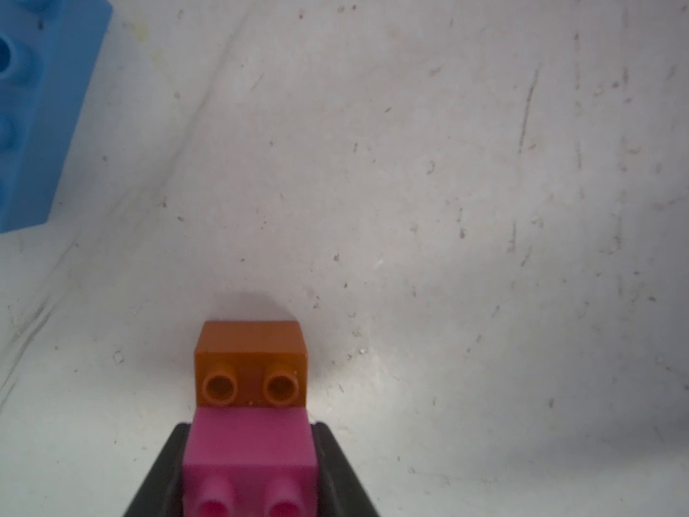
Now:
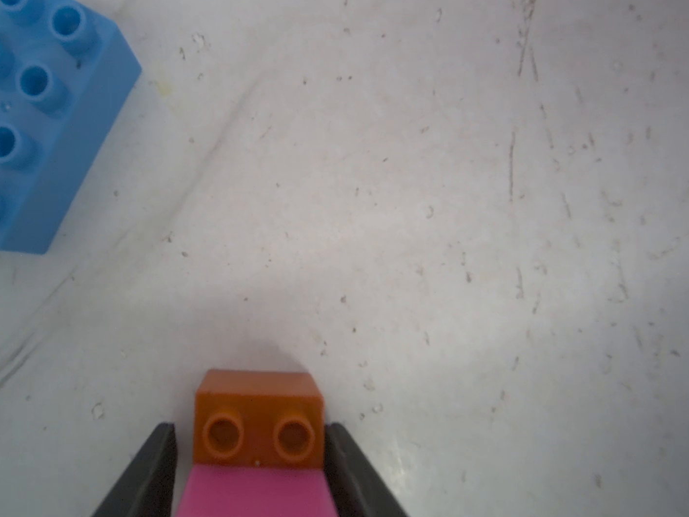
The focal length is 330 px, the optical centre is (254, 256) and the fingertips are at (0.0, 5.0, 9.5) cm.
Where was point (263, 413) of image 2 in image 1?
[255, 365]
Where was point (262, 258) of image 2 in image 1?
[257, 221]
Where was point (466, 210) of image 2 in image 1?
[470, 163]
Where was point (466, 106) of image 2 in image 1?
[488, 39]
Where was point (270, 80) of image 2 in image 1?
[260, 13]
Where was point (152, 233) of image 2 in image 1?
[147, 198]
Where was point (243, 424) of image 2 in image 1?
[237, 378]
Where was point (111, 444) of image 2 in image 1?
[134, 382]
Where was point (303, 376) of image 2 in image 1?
[295, 325]
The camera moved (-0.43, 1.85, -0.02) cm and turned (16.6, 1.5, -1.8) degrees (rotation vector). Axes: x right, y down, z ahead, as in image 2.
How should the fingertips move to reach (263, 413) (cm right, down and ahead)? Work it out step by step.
Same point in image 1: (255, 365)
Lens distortion: small
With the camera's turn undone = (255, 365) rotated by (-16.6, -1.5, 1.8) degrees = (240, 486)
Parallax in y = 486 − 413 = 73 px
Pixels from centre = 486 − 256 = 230 px
Depth = (focal length × move down − pixels from centre × move ahead) ÷ parallax = (330 × 1.85 − 230 × (-0.02)) ÷ 73 = (610.5 − (-4.6)) ÷ 73 = 615.1 ÷ 73 = 8.4 cm
Right of the camera ≈ 0.2 cm
Down from the camera ≈ 3.8 cm
Offset = (right, down, depth) − fingertips = (0.2, 3.8, 8.4) − (0.0, 5.0, 9.5) = (0.2, -1.2, -1.1) cm
Is that point where the fingertips would close? maybe
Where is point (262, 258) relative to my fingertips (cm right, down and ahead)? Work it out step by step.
Same point in image 1: (257, 221)
Lens distortion: small
With the camera's turn undone = (257, 221) rotated by (-16.6, -1.5, 1.8) degrees = (248, 317)
Parallax in y = 317 − 258 = 59 px
Pixels from centre = 317 − 256 = 61 px
Depth = (focal length × move down − pixels from centre × move ahead) ÷ parallax = (330 × 1.85 − 61 × (-0.02)) ÷ 59 = (610.5 − (-1.22)) ÷ 59 = 611.72 ÷ 59 = 10.4 cm
Right of the camera = (x − centre x) × depth ÷ focal length = (262 − 254) × 10.4 ÷ 330 = 0.3 cm
Down from the camera = (y − centre y) × depth ÷ focal length = (258 − 256) × 10.4 ÷ 330 = 0.1 cm
Offset = (right, down, depth) − fingertips = (0.3, 0.1, 10.4) − (0.0, 5.0, 9.5) = (0.3, -4.9, 0.9) cm
Is that point where the fingertips would close? no
